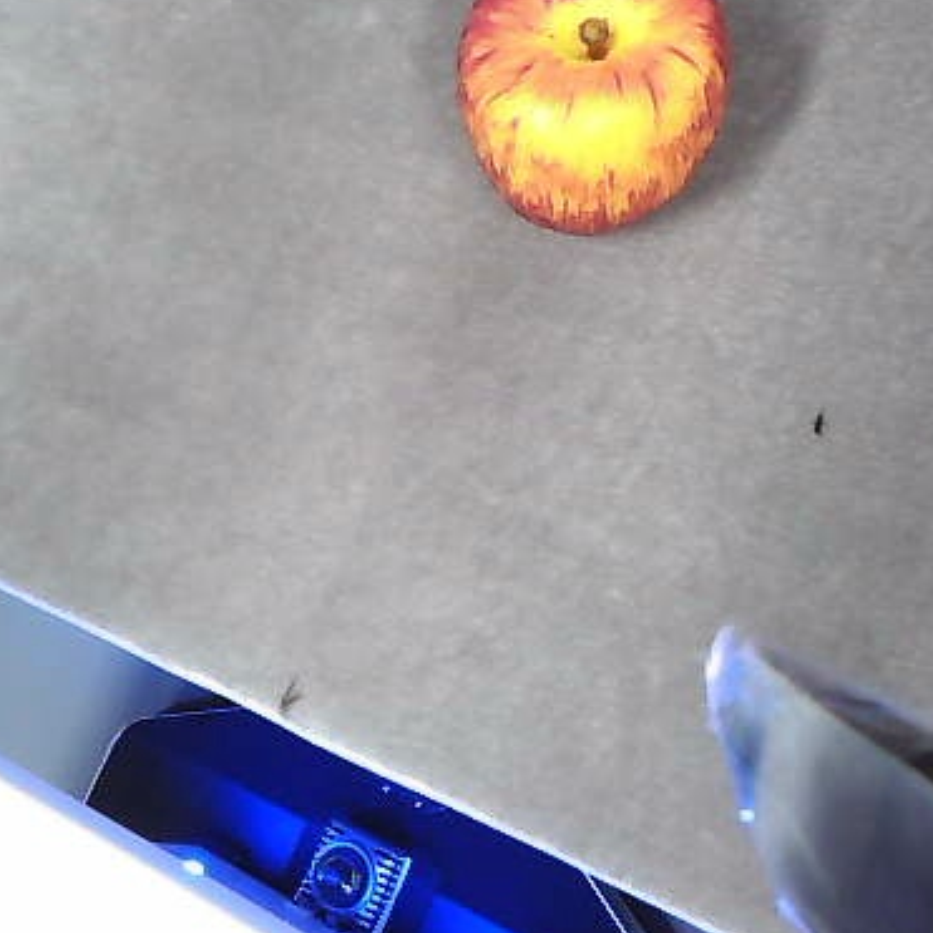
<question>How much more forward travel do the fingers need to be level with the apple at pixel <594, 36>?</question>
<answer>185 millimeters</answer>
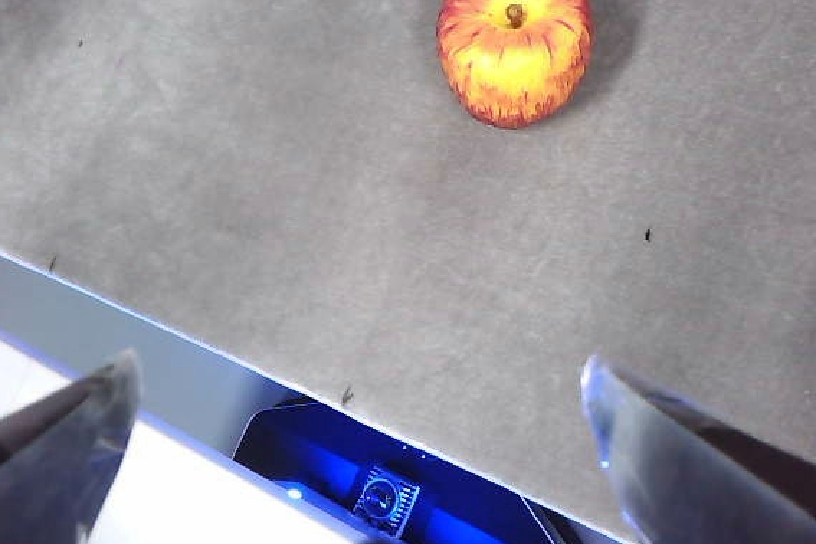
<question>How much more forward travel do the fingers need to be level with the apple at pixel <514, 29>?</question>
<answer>181 millimeters</answer>
